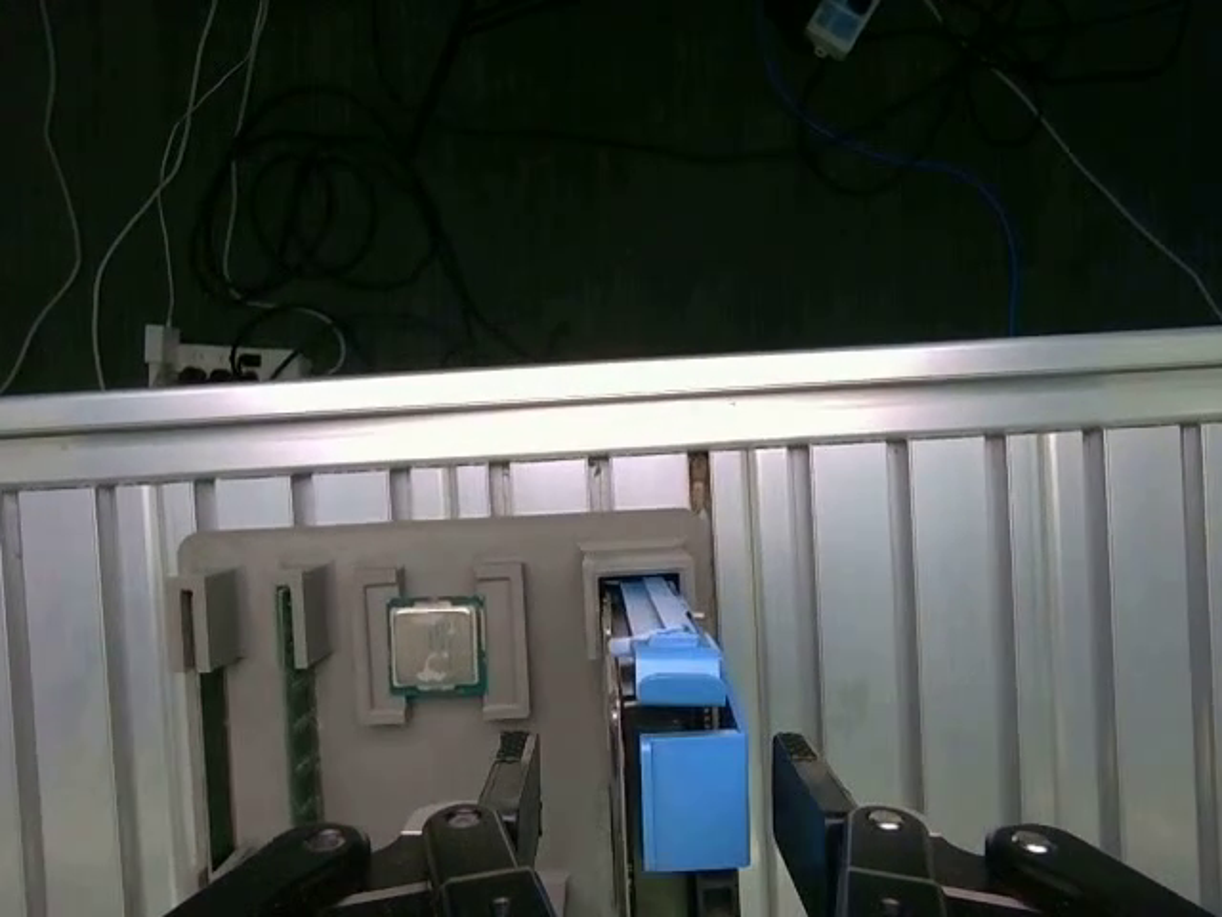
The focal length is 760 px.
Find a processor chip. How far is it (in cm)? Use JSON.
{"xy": [436, 646], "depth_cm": 28.1}
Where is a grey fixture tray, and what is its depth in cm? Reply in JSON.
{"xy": [554, 545], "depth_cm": 29.4}
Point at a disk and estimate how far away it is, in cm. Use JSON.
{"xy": [659, 660], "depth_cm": 14.4}
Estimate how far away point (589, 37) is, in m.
1.116
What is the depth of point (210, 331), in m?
1.141
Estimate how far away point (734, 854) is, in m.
0.143
